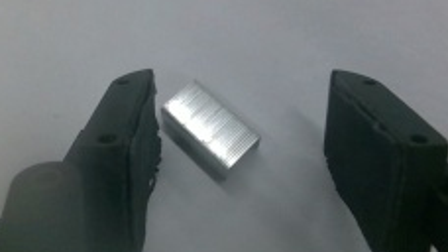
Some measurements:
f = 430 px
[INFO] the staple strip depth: 11.1 cm
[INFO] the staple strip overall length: 2.5 cm
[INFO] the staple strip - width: 1.6 cm
